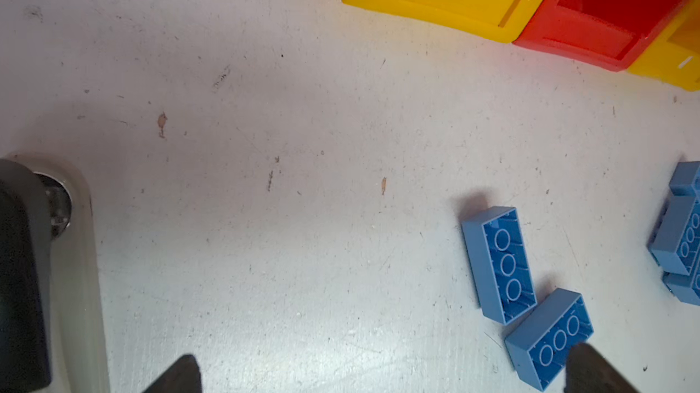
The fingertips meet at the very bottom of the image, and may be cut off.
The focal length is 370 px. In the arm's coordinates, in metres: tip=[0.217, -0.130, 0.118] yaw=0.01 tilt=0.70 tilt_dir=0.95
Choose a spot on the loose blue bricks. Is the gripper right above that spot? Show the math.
Loose blue bricks: pixel (500, 265)
Spot straight below the gripper: (265, 290)
Offset right in the image ≈ 0.143 m
Offset up in the image ≈ 0.005 m
Image right, in the arm's axes = (cos(yaw), sin(yaw)) = (cos(0.01), sin(0.01)) = (1.000, 0.010)
Image up, in the arm's axes = (-sin(yaw), cos(yaw)) = (-0.010, 1.000)
Move = offset right · image right + offset up · image up = 0.143 · (1.000, 0.010) + 0.005 · (-0.010, 1.000) = (0.143, 0.006) m
Goal = tip + move = (0.217, -0.130) + (0.143, 0.006) = (0.360, -0.124) m
Distance to move = √(0.143² + 0.006²) = 0.143 m
Lined up (within 0.02 m)? 0.143 ≥ 0.02, so no
